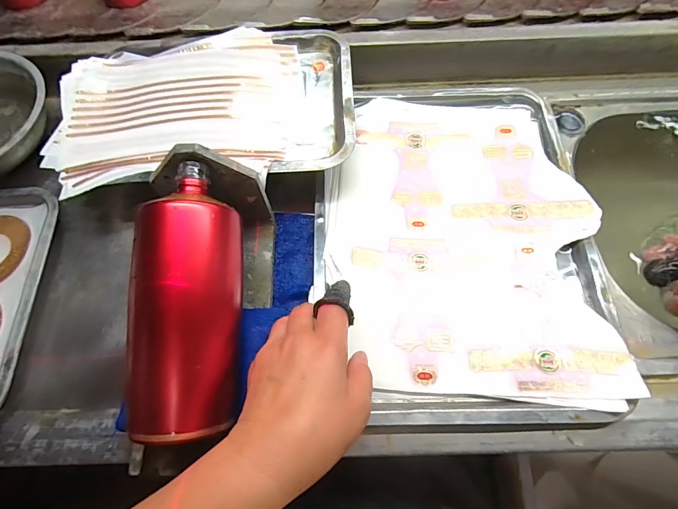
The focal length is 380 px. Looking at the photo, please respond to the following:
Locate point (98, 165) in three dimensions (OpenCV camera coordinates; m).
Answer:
(-0.252, -0.094, 0.396)

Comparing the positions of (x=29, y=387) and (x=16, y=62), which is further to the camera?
(x=16, y=62)

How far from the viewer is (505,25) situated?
50.9 centimetres

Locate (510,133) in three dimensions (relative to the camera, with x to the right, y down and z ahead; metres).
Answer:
(0.205, -0.145, 0.450)

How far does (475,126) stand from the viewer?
45.4cm

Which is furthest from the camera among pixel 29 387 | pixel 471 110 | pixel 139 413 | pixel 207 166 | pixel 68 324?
pixel 471 110

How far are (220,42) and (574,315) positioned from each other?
1.634ft

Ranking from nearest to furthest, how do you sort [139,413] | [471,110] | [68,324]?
[139,413]
[68,324]
[471,110]

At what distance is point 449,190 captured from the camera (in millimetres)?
419

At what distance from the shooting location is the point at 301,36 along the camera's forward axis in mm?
454

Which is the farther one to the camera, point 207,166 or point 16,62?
point 16,62

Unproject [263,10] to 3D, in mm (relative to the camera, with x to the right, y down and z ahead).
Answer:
(-107, -344, 533)

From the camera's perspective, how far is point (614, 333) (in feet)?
1.132

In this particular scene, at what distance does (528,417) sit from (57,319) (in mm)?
461

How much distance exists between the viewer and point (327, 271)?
14.89 inches

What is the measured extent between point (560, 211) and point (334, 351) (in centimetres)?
29.7

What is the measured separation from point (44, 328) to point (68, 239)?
0.096 m

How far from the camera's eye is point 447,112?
0.463 metres

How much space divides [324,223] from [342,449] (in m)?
0.230

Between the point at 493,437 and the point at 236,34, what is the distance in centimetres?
51.6

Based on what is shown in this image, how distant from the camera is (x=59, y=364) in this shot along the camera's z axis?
382 mm

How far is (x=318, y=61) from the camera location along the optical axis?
17.87 inches
